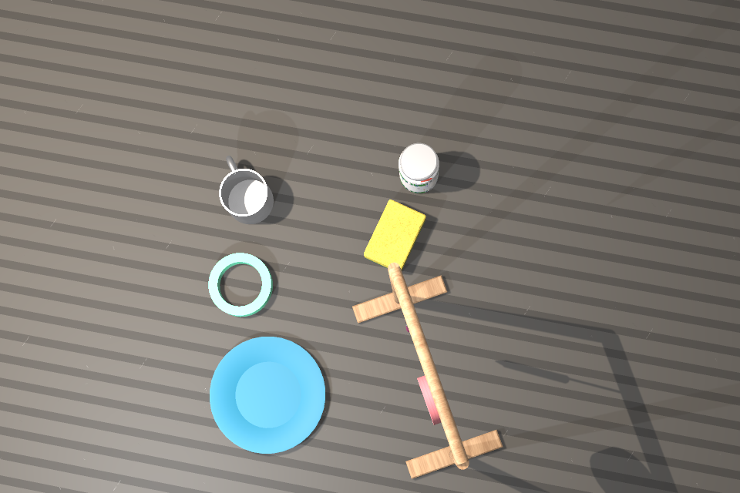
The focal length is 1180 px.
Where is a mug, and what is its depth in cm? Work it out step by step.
Pixel: (245, 195)
Edges: (222, 181), (270, 211)
Size in the image = √((270 − 222)² + (211 − 181)²) = 57 px
Actual size ≈ 9.6 cm
Distance = focal length × actual size / size in the image = 1180 × 9.6 / 57 = 198.7 cm
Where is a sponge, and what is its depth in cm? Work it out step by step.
Pixel: (395, 235)
Edges: (381, 265), (408, 207)
Size in the image = √((408 − 381)² + (265 − 207)²) = 64 px
Actual size ≈ 10.8 cm
Distance = focal length × actual size / size in the image = 1180 × 10.8 / 64 = 199.1 cm
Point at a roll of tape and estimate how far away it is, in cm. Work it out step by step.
Pixel: (221, 270)
Edges: (218, 262), (263, 307)
Size in the image = √((263 − 218)² + (307 − 262)²) = 64 px
Actual size ≈ 11.0 cm
Distance = focal length × actual size / size in the image = 1180 × 11.0 / 64 = 202.8 cm
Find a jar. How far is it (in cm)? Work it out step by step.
Pixel: (418, 168)
Edges: (398, 168), (438, 168)
Size in the image = 438 − 398 = 40 px
Actual size ≈ 6.4 cm
Distance = focal length × actual size / size in the image = 1180 × 6.4 / 40 = 188.8 cm
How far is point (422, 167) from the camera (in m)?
1.928
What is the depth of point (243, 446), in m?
1.970
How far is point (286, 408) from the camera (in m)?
1.987
